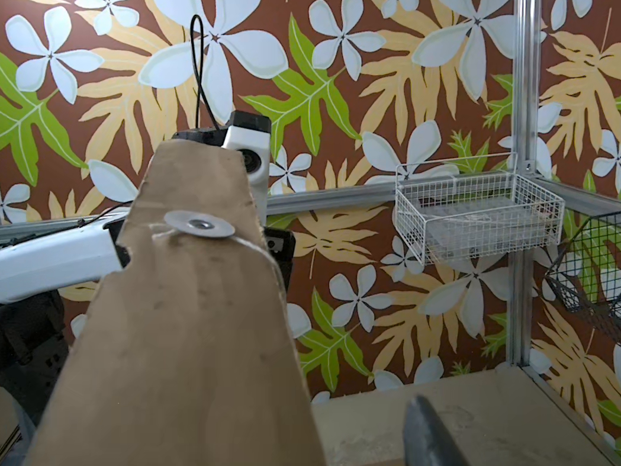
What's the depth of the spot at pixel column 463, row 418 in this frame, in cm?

About 79.0 cm.

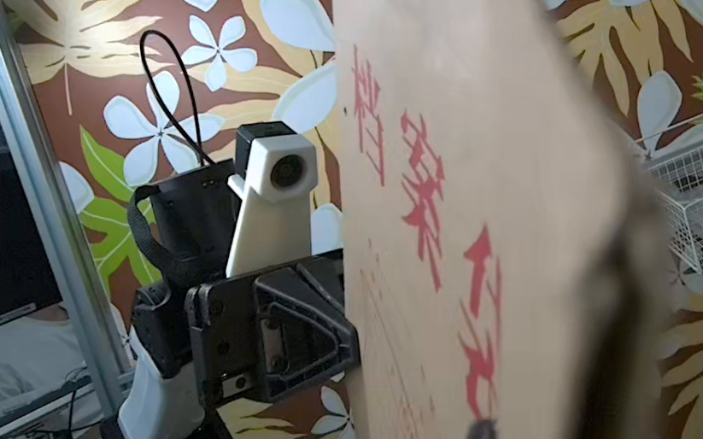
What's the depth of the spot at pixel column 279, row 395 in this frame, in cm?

About 35.5 cm.

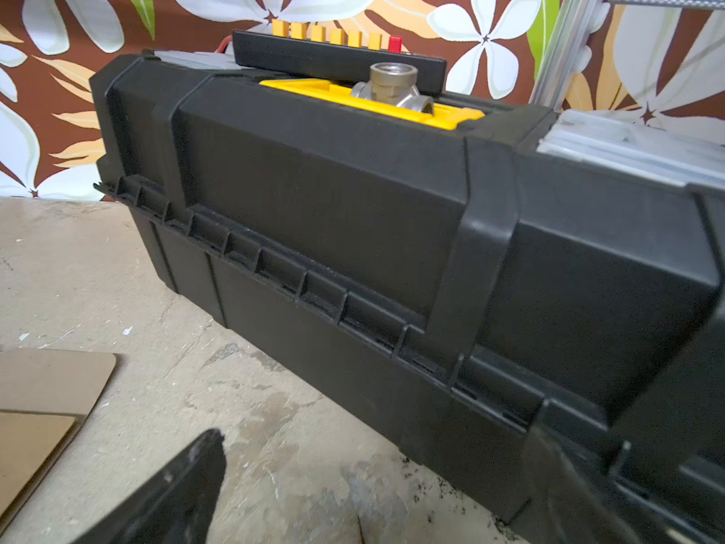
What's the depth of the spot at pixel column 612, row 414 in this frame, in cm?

About 10.5 cm.

